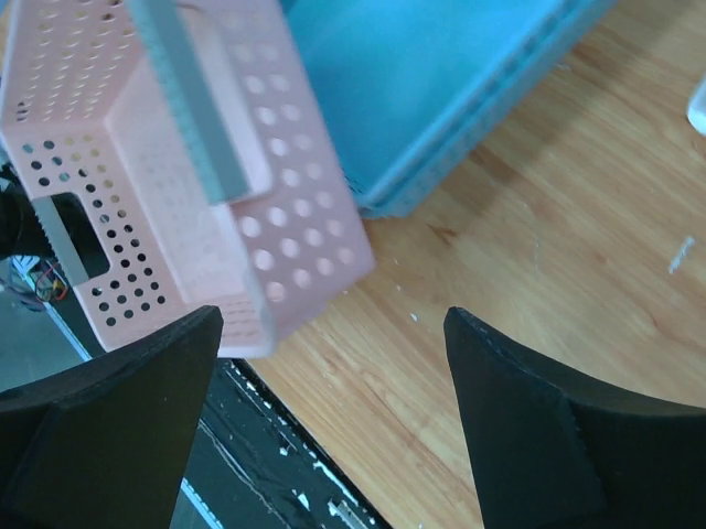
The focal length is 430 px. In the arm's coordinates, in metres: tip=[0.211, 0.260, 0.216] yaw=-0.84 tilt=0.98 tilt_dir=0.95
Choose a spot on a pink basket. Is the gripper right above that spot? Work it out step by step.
Pink basket: at (166, 165)
Spot straight below the gripper: (420, 304)
Offset right in the picture ≈ -0.199 m
Offset up in the picture ≈ 0.114 m
Picture right, in the arm's axes = (cos(yaw), sin(yaw)) = (cos(-0.84), sin(-0.84)) = (0.667, -0.745)
Picture up, in the arm's axes = (-sin(yaw), cos(yaw)) = (0.745, 0.667)
Move = offset right * picture right + offset up * picture up = -0.199 * (0.667, -0.745) + 0.114 * (0.745, 0.667) = (-0.048, 0.224) m
Target = tip + move = (0.211, 0.260) + (-0.048, 0.224) = (0.163, 0.484) m
Length of the move = sqrt((-0.048)^2 + 0.224^2) = 0.229 m
Lined up (within 0.02 m)? 0.229 >= 0.02, so no
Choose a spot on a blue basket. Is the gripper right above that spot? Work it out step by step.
Blue basket: at (441, 88)
Spot straight below the gripper: (420, 304)
Offset right in the picture ≈ 0.020 m
Offset up in the picture ≈ 0.170 m
Picture right, in the arm's axes = (cos(yaw), sin(yaw)) = (cos(-0.84), sin(-0.84)) = (0.667, -0.745)
Picture up, in the arm's axes = (-sin(yaw), cos(yaw)) = (0.745, 0.667)
Move = offset right * picture right + offset up * picture up = 0.020 * (0.667, -0.745) + 0.170 * (0.745, 0.667) = (0.140, 0.098) m
Target = tip + move = (0.211, 0.260) + (0.140, 0.098) = (0.351, 0.358) m
Length of the move = sqrt(0.140^2 + 0.098^2) = 0.171 m
Lined up (within 0.02 m)? 0.171 >= 0.02, so no
